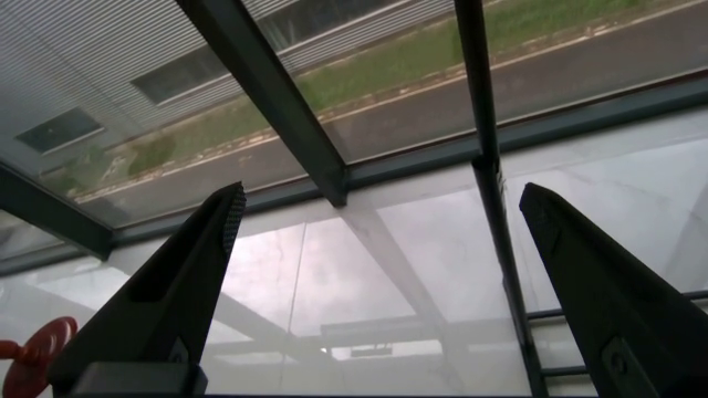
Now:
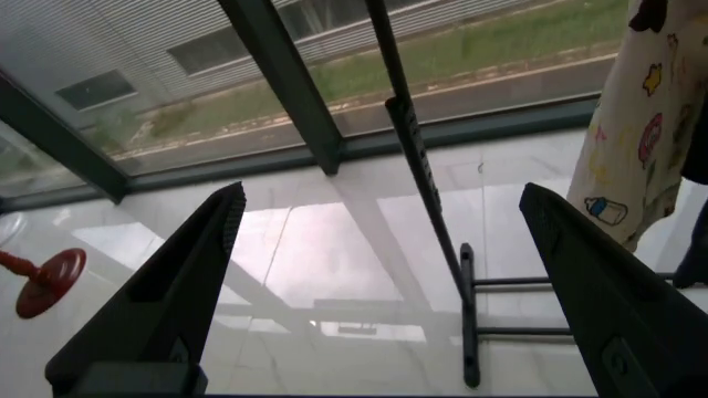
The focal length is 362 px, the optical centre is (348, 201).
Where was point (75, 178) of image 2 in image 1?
[50, 237]
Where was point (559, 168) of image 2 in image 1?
[588, 177]
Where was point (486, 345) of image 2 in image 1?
[556, 388]
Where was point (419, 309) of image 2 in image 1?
[471, 351]
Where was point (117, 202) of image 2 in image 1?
[104, 259]
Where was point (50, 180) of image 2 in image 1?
[24, 242]
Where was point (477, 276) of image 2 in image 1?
[528, 309]
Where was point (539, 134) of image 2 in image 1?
[560, 138]
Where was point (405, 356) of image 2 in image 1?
out of view
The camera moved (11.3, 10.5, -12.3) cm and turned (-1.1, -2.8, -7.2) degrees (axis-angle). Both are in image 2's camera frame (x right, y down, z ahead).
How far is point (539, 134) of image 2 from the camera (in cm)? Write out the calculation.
Same point in image 1: (560, 138)
Lens distortion: small
Corrected for the turn = (560, 138) rotated by (1.1, 2.8, 7.2) degrees = (592, 158)
Parallax in x = 592 − 539 = 53 px
Pixels from centre = 592 − 348 = 244 px
Depth = (focal length × move right − pixels from centre × move ahead) ÷ parallax = (362 × 11.3 − 244 × (-12.3)) ÷ 53 = (4090.6 − (-3001.2)) ÷ 53 = 7091.8 ÷ 53 = 133.8 cm
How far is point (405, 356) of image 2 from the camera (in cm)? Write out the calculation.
Same point in image 1: out of view, so can't triangulate
Estimated depth ≈ 101.5 cm
